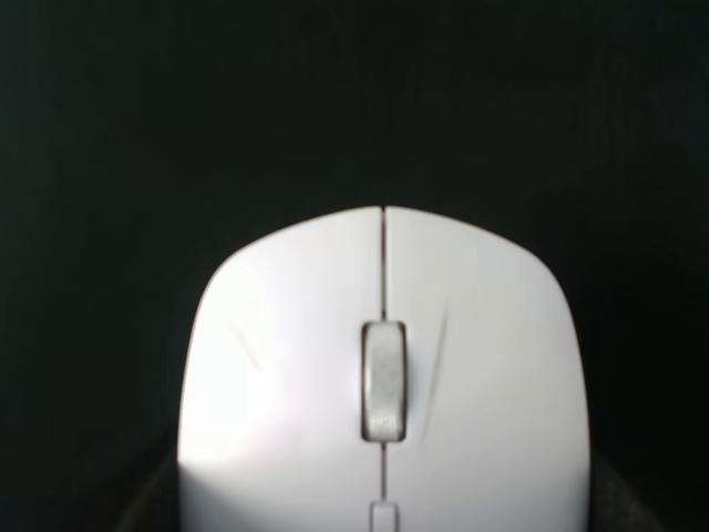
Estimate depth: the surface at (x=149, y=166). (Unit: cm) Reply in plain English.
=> Seen from the camera, the surface at (x=149, y=166) lies at a depth of 14.8 cm.
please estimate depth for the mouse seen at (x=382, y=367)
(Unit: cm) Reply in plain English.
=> The mouse seen at (x=382, y=367) sits 9.1 cm from the camera.
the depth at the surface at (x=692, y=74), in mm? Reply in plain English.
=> The surface at (x=692, y=74) is at a depth of 140 mm.
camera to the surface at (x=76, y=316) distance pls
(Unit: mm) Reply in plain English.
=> Looking through the camera, the surface at (x=76, y=316) is about 156 mm away.
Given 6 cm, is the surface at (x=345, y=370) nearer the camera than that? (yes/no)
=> no
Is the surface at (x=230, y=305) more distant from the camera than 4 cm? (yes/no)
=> yes
